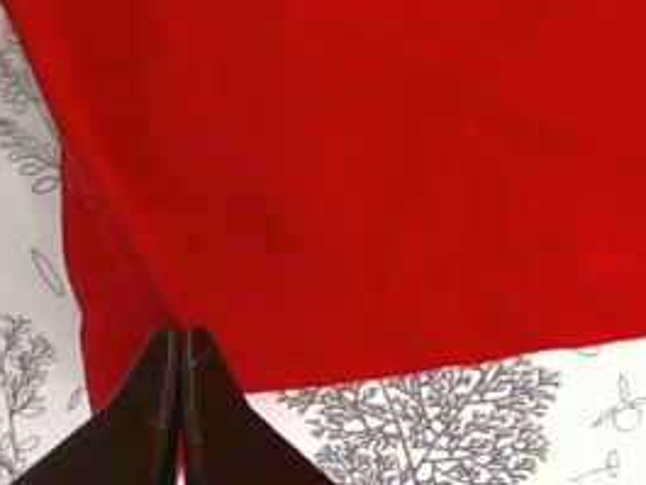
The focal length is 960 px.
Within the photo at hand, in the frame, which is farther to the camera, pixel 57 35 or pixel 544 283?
pixel 544 283

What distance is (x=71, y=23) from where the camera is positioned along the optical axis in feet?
0.532

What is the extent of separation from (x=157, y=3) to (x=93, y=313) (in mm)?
61

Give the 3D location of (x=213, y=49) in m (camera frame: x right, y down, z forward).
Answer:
(-0.019, -0.033, 0.165)

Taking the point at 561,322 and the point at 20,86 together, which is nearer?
the point at 20,86

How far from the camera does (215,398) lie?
4.37 inches

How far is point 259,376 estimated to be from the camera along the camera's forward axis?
189 mm

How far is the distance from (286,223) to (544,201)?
0.047 m

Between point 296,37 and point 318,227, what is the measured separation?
0.035 m

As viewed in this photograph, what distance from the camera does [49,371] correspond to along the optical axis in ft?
0.612

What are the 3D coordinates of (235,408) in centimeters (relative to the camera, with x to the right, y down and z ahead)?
(-1.0, 1.9, 10.9)

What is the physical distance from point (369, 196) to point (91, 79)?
0.055 m

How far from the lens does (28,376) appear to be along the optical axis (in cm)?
18.7

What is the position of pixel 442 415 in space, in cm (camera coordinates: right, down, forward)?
(2.3, 3.5, 19.8)

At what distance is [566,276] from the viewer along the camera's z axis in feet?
0.615

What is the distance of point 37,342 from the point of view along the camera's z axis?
0.604 ft

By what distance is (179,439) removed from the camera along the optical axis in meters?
0.104

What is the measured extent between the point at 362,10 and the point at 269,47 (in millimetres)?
17

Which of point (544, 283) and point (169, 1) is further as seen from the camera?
point (544, 283)

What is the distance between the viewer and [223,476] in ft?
0.288

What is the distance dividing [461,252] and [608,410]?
1.89 inches
